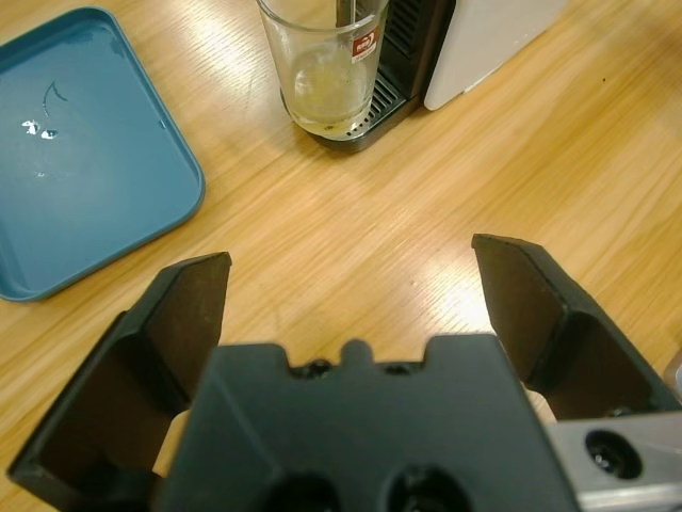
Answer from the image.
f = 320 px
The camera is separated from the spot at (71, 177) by 24.5 centimeters.
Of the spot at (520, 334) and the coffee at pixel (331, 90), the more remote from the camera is the coffee at pixel (331, 90).
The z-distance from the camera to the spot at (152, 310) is 7.7 centimeters.
